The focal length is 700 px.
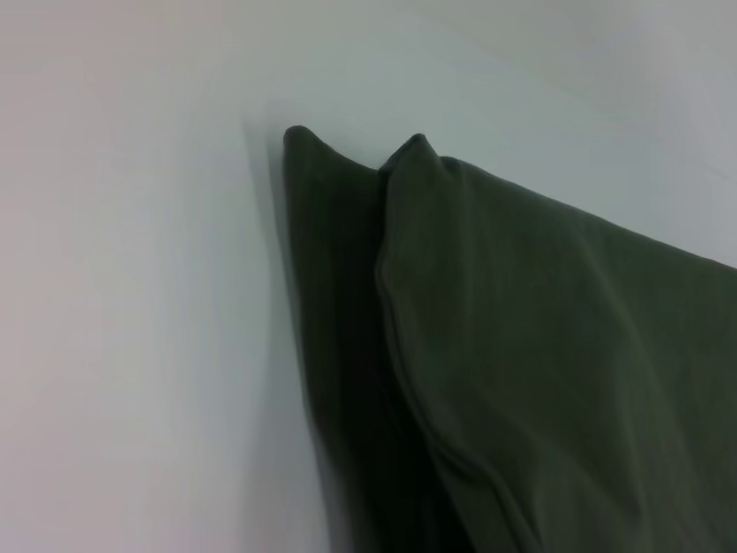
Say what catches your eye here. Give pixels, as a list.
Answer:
- shirt (553, 347)

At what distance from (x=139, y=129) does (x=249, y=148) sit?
0.132ft

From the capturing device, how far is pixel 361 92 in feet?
1.013

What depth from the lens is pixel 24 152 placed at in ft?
0.654

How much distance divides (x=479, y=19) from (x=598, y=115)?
100 mm

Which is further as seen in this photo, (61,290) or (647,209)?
(647,209)

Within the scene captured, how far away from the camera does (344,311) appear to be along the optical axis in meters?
0.241

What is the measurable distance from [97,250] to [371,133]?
0.458 feet

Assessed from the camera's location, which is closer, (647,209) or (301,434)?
(301,434)

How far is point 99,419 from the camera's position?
17.8cm

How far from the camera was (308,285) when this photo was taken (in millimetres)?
237

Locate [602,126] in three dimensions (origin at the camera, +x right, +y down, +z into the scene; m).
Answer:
(0.151, -0.096, 0.440)

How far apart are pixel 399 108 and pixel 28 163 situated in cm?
17.1

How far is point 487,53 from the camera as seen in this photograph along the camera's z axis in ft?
1.293

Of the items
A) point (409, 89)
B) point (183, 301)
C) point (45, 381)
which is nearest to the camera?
point (45, 381)

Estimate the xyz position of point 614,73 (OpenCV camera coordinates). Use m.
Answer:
(0.175, -0.143, 0.487)

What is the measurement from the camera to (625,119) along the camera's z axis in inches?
18.31

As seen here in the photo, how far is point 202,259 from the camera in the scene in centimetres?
21.8
